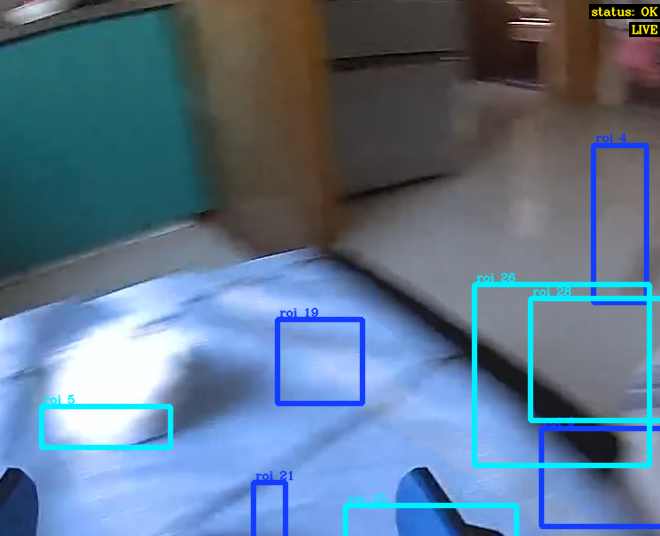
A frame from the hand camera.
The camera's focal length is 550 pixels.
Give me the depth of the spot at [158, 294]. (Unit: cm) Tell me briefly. 39.1 cm.
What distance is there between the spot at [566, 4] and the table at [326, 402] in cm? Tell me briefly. Just about 421.6 cm.
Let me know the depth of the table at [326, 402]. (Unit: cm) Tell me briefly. 29.2 cm from the camera.
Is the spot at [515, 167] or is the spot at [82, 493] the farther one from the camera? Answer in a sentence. The spot at [515, 167], it's more distant.
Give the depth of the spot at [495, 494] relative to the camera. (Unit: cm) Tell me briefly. Somewhere near 23.1 cm.
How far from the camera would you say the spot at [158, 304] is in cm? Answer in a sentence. The spot at [158, 304] sits about 38.1 cm away.
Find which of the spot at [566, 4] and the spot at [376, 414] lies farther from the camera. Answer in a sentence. My answer is the spot at [566, 4].
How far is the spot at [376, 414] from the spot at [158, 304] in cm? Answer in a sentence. I'd say 18.6 cm.
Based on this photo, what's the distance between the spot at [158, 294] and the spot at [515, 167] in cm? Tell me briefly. About 221.2 cm apart.
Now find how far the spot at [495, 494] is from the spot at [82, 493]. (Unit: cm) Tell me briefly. About 20.1 cm apart.
